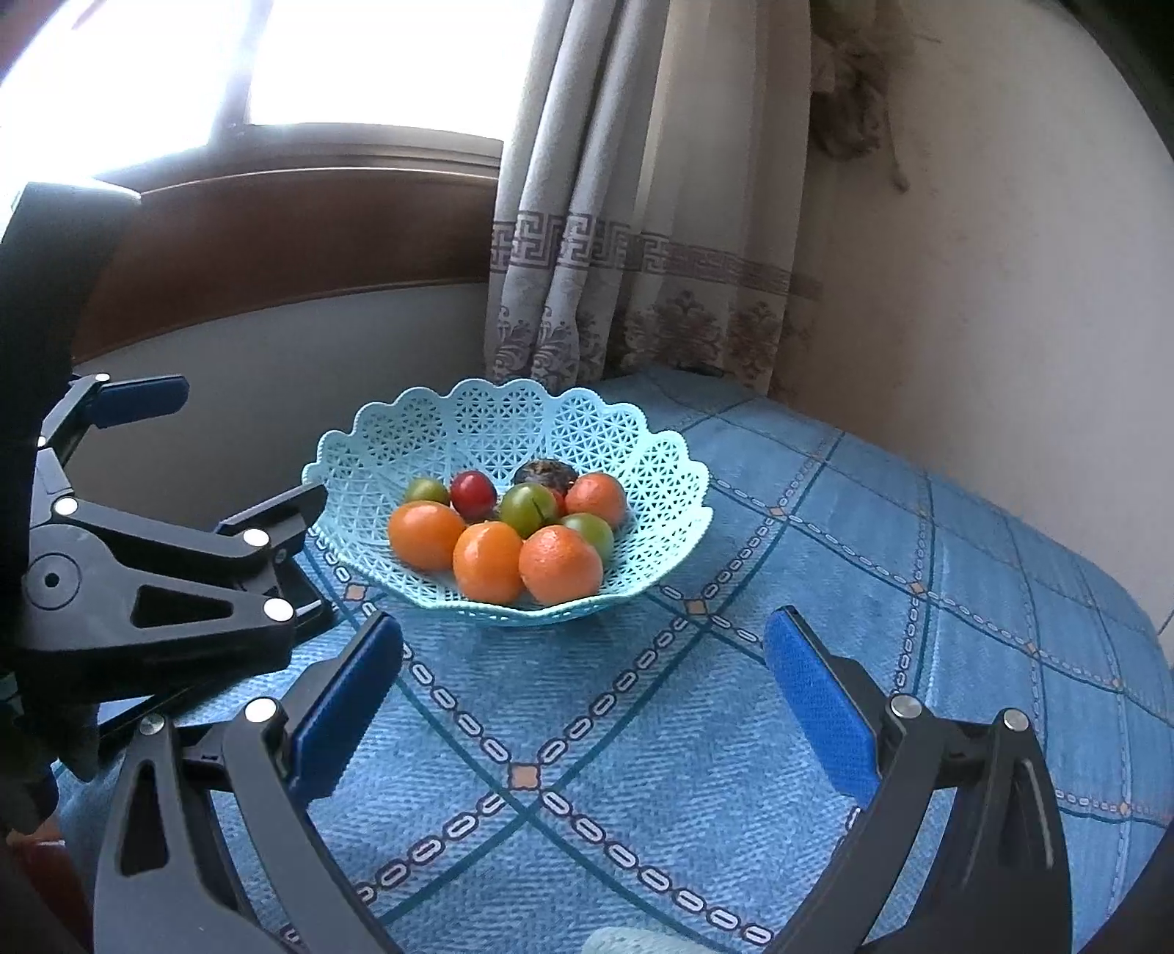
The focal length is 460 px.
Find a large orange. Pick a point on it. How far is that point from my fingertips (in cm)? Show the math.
Where the fingertips would meet: at (588, 606), depth ≈ 12.9 cm
Large orange: at (560, 568), depth ≈ 19.0 cm
Forward = object depth - fingertip depth = 19.0 - 12.9 = 6.1 cm
Right of the fingertips ≈ -1.2 cm
Down from the fingertips ≈ 0.0 cm
Total distance = √(forward² + right² + down²) = √(6.1² + (-1.2)² + 0.0²) = 6.2 cm
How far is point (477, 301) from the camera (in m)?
0.434
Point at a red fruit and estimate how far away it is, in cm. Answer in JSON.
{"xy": [470, 492], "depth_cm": 26.3}
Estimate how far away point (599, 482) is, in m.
0.261
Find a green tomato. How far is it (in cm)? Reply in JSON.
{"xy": [425, 488], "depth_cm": 25.6}
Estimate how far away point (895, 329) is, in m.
0.894
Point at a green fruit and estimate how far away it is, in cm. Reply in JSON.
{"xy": [527, 508], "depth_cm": 22.8}
